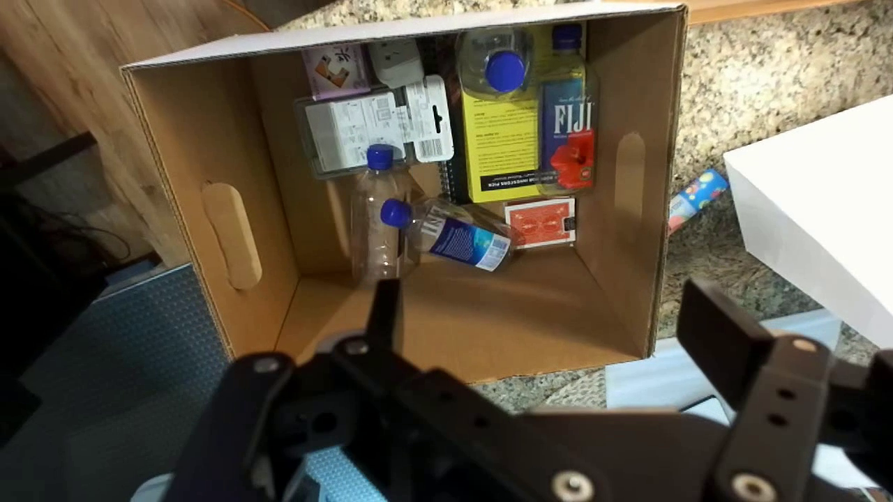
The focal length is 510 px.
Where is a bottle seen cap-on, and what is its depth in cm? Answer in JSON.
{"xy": [492, 65], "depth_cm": 39.3}
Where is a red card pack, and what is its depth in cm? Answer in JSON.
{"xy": [541, 223], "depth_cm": 67.8}
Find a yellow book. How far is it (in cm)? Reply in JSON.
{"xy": [499, 140], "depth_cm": 60.1}
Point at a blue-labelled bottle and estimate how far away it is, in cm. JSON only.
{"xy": [460, 240], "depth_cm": 63.0}
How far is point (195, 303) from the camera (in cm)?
167.6
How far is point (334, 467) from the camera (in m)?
2.077
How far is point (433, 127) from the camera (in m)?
0.605
